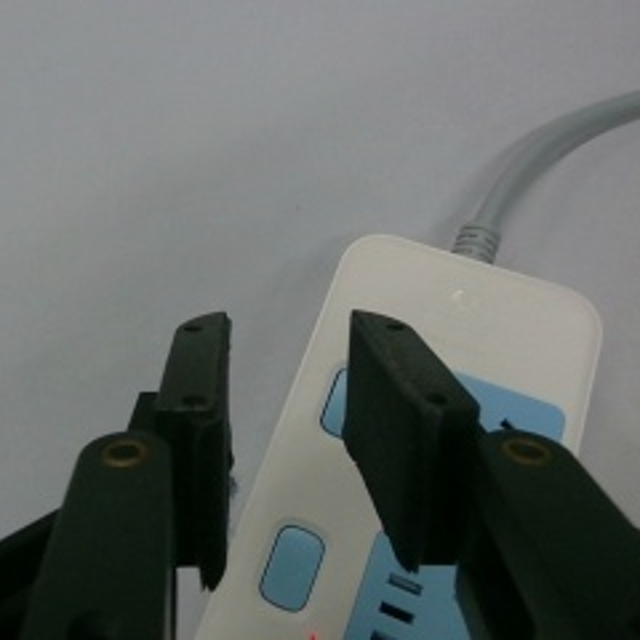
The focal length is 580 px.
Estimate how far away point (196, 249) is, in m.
0.202
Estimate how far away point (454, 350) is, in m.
0.150
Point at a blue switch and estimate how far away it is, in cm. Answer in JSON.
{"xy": [300, 548], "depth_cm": 13.8}
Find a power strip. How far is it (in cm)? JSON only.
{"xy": [316, 585], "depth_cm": 13.5}
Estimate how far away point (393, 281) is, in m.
0.159
